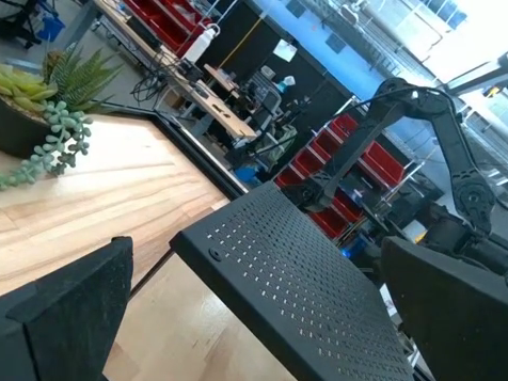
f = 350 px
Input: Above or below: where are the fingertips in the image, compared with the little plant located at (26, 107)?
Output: The fingertips appear below the little plant located at (26, 107) in the image.
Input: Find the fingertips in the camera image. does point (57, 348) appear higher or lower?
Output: In the camera image, point (57, 348) appears lower than the fingertips.
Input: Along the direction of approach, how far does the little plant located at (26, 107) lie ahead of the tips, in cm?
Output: Approximately 23.5 cm.
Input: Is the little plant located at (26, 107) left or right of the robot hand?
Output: Confirmed: left.
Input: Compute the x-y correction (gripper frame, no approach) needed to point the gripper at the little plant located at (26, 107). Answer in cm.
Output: Move 20.3 cm left and 2.3 cm up.
